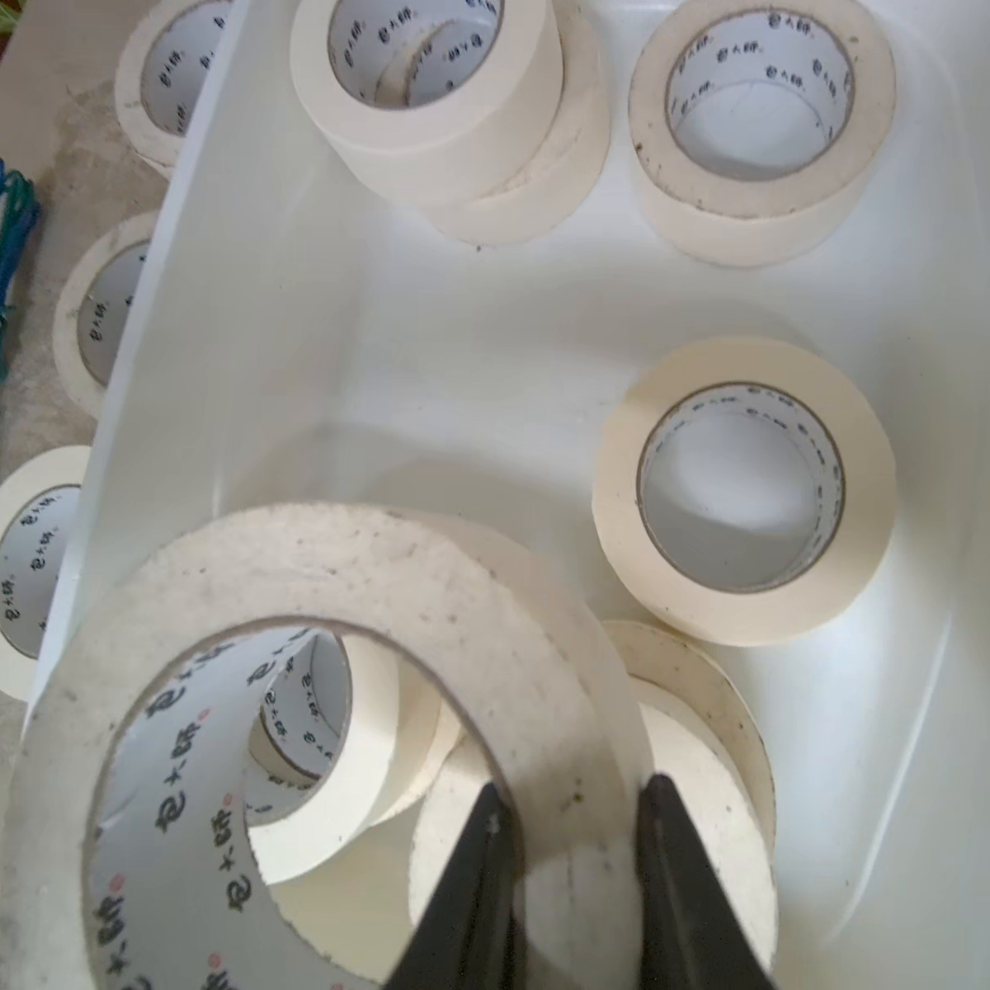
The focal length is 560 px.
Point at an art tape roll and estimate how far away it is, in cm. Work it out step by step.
Position in the image: (744, 204)
Opposite edges: (630, 133), (887, 133)
Span in the image = 887 - 630 = 257 px
True span: about 10.8 cm
Distance = focal length * true span / span in the image = 560 * 10.8 / 257 = 23.5 cm
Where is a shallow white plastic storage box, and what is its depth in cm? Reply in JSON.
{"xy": [354, 359], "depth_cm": 29.9}
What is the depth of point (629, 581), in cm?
22.3
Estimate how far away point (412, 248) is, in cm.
30.3
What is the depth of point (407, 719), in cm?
19.7
